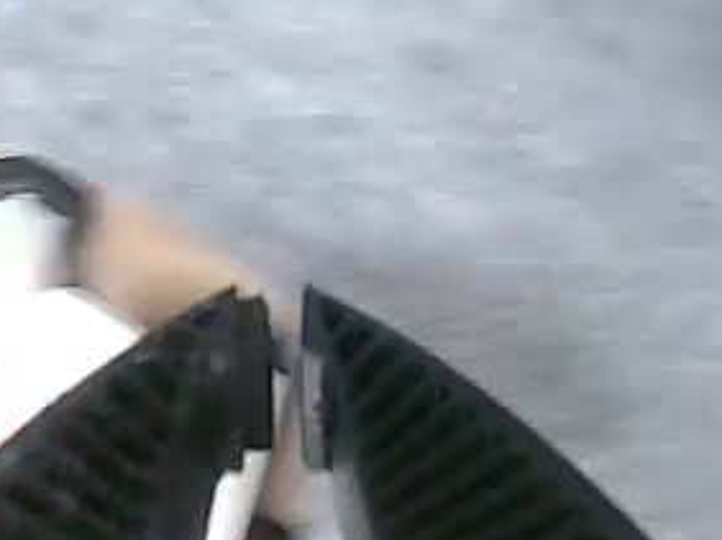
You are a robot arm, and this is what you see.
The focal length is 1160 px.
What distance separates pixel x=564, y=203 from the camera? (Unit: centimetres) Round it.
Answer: 19 centimeters, roughly.
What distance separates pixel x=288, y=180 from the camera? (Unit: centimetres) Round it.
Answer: 20 centimeters, roughly.
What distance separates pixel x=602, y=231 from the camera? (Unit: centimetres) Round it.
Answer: 19 centimeters, roughly.
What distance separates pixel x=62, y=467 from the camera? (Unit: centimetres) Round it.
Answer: 10 centimeters, roughly.
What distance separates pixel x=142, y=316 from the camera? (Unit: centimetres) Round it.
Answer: 23 centimeters, roughly.
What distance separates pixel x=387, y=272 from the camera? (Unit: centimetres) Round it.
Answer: 21 centimeters, roughly.
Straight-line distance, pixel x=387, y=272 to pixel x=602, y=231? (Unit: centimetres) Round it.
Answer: Somewhere around 4 centimeters.
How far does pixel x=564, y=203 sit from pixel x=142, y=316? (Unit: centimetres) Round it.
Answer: 9 centimeters
